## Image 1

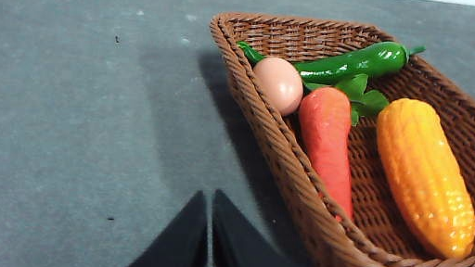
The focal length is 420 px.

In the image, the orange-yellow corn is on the right.
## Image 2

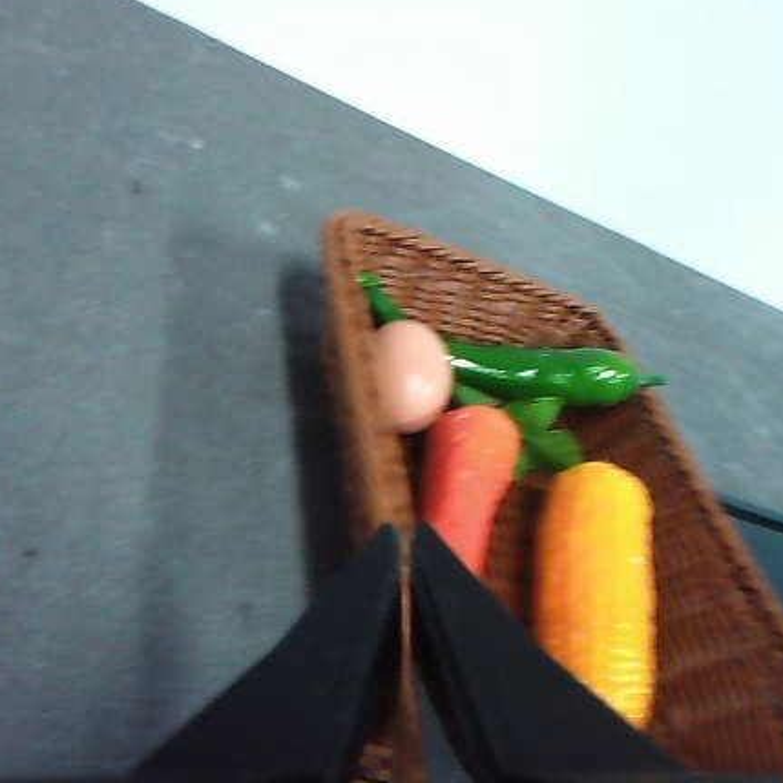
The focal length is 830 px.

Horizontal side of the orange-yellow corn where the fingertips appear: left
